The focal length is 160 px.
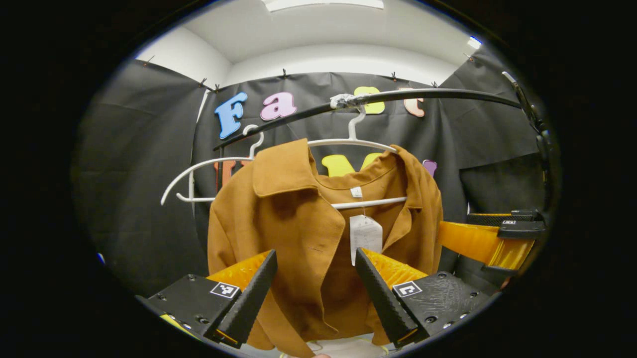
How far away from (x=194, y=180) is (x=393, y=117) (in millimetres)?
1231

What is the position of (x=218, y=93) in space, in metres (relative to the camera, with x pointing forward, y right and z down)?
(0.852, -0.767, -0.766)

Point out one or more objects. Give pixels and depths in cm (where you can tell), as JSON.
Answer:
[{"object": "white hanger", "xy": [352, 133]}, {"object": "soft brown jacket", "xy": [298, 233], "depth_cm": 16.8}]

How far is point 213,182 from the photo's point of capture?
768mm

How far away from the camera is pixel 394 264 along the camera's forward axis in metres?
0.096

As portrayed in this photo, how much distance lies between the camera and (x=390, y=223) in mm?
205

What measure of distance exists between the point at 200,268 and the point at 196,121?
3.597ft

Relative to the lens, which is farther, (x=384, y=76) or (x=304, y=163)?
(x=384, y=76)

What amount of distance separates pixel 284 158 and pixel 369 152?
2.101ft

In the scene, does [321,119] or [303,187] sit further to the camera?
[321,119]

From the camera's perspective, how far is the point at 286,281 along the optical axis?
159mm

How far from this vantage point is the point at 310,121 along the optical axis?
2.574ft

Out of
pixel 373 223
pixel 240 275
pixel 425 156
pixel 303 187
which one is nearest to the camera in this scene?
pixel 240 275

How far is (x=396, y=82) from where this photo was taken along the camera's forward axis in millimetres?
731

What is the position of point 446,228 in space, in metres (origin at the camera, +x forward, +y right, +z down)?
(0.192, 0.211, 0.087)

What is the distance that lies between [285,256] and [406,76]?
4.112 ft

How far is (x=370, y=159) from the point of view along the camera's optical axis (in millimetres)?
709

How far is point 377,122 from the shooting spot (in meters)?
0.737
